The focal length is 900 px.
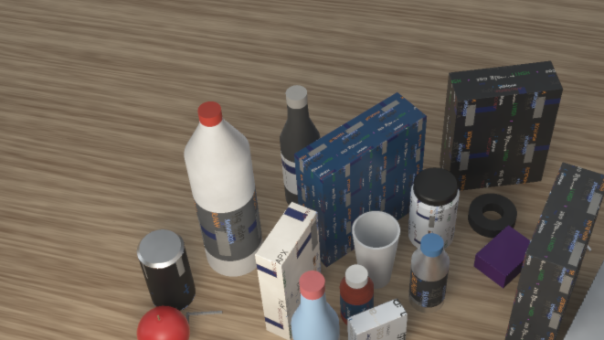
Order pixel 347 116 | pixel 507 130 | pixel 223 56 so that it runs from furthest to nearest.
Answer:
pixel 223 56 > pixel 347 116 > pixel 507 130

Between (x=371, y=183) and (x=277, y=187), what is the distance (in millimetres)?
222

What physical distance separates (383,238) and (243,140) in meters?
0.262

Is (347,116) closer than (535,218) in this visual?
No

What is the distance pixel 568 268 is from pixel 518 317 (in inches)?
5.61

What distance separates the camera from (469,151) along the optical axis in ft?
4.463

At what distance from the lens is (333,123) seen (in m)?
1.539

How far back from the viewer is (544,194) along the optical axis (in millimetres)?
1419

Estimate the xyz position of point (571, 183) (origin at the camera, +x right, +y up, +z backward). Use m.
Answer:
(0.337, -0.017, -1.144)

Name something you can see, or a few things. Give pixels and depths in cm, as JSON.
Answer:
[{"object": "block", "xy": [503, 256], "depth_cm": 130.9}, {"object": "bottle", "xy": [355, 292], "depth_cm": 122.2}, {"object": "box", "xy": [554, 261], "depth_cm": 106.9}]

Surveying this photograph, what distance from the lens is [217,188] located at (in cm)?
118.9

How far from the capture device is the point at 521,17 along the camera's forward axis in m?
1.689

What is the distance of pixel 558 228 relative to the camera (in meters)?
1.100

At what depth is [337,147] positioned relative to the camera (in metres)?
1.231

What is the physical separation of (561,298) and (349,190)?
31.5 centimetres

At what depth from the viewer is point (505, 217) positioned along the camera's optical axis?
53.91 inches

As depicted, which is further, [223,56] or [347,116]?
[223,56]

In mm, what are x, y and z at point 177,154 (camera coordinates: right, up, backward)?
(-209, 27, -1512)
